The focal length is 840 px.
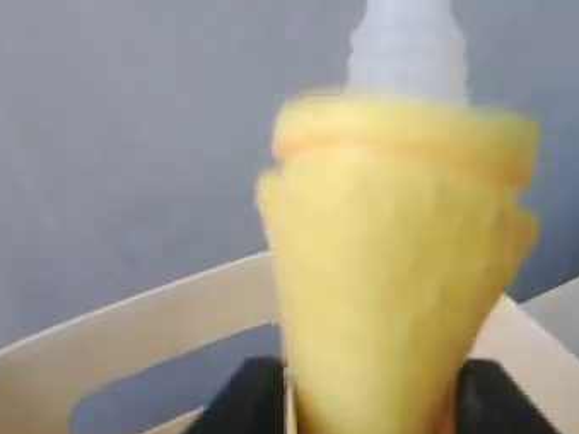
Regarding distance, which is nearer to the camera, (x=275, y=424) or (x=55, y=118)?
(x=275, y=424)

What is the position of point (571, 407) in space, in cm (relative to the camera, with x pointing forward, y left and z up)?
(22.5, -7.6, -5.2)

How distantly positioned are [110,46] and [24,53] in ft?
0.122

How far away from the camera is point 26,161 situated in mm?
408

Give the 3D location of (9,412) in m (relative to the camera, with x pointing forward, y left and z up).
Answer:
(0.259, 0.082, -0.057)

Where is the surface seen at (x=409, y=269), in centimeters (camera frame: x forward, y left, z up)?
(10.3, -1.5, -0.6)

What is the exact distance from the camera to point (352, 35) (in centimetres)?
45.1

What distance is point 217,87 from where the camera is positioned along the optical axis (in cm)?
43.2

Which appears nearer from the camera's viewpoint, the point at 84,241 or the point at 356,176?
the point at 356,176

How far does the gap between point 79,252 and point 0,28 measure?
124 millimetres

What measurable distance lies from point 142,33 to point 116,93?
3.2 cm

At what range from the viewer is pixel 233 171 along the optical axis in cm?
46.3

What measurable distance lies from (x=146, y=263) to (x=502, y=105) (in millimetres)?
241

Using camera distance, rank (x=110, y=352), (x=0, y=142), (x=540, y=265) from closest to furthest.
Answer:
(x=110, y=352), (x=0, y=142), (x=540, y=265)

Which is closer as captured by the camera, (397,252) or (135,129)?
(397,252)

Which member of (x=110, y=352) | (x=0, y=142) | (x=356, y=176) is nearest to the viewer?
(x=356, y=176)

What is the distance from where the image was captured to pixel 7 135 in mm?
397

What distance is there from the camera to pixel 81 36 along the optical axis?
38.9cm

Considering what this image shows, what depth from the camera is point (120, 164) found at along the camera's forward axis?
43.1cm

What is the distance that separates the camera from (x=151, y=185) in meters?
0.445

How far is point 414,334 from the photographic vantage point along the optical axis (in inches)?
4.11

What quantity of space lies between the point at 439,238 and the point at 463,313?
0.011m

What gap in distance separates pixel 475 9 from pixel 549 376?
0.299m
